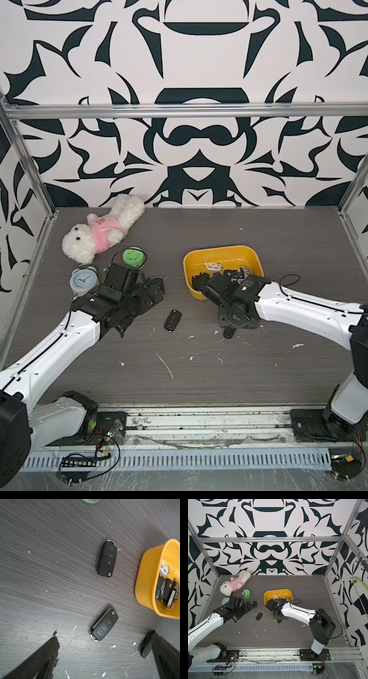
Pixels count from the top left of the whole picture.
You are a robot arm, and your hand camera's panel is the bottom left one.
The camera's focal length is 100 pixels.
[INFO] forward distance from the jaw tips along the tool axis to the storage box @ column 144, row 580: 0.146 m
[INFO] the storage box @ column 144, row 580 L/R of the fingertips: right
